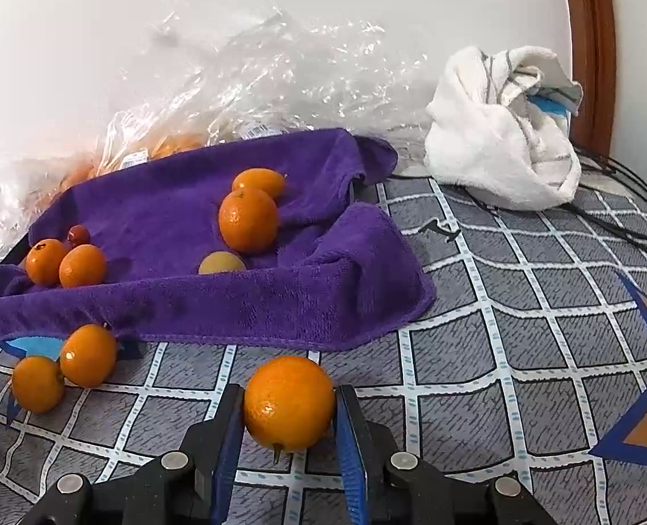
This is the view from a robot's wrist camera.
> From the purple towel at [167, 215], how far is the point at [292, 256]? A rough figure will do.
~15 cm
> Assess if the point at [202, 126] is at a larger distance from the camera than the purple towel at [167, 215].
yes
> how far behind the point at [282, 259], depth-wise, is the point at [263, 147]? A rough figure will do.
~10 cm
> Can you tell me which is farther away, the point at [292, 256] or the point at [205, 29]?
the point at [205, 29]
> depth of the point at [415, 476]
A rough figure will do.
~7 cm
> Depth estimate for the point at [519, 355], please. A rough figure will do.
~13 cm
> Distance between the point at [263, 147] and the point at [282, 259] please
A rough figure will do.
~15 cm
